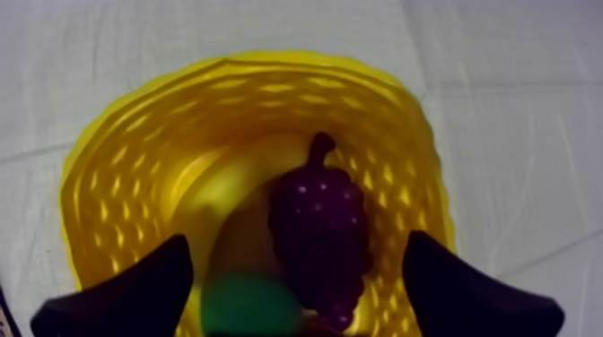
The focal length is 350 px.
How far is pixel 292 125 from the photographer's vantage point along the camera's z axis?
211mm

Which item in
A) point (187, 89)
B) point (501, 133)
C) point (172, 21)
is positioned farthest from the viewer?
point (501, 133)

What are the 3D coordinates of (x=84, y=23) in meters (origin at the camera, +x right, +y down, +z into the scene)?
(-0.199, -0.129, 0.240)

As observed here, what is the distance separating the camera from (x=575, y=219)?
0.287 metres

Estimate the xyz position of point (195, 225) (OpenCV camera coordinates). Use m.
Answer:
(-0.072, 0.034, 0.207)

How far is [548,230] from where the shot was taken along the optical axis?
0.280 meters

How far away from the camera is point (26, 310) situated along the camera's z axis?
8.27 inches

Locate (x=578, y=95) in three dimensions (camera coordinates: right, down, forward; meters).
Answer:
(0.300, -0.084, 0.303)

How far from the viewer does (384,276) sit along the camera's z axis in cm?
21.7

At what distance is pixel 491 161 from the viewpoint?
276mm

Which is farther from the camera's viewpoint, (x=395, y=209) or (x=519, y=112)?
(x=519, y=112)

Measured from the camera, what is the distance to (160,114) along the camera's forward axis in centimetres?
15.8

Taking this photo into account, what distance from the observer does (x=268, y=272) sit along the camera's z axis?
0.697 ft

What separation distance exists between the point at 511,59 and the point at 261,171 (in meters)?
0.263

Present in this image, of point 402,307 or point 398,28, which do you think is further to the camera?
point 398,28

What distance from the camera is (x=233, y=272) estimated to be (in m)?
0.203

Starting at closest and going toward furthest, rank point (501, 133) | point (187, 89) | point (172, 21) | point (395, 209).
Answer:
1. point (187, 89)
2. point (395, 209)
3. point (172, 21)
4. point (501, 133)

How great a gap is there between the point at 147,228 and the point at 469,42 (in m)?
0.302

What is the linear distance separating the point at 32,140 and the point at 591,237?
558mm

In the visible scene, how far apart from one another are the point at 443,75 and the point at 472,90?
0.102 feet

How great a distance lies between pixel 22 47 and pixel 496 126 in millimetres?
445

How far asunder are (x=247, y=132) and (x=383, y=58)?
0.439 feet

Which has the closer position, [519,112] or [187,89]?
[187,89]
